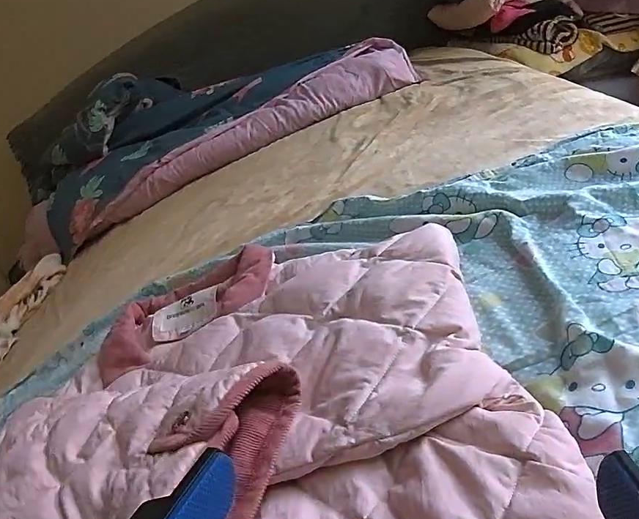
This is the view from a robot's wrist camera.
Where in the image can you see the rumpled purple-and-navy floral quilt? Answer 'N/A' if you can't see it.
(185, 119)
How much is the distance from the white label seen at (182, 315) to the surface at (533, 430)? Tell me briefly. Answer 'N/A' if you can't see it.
From the white label seen at (182, 315) to the surface at (533, 430) it is 39.6 cm.
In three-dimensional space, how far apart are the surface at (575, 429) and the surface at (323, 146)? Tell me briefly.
Between the surface at (575, 429) and the surface at (323, 146), the distance is 80.6 cm.
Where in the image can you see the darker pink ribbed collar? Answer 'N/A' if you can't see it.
(253, 271)
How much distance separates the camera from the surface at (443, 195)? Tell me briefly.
The distance between the lens and the surface at (443, 195) is 47.3 cm.
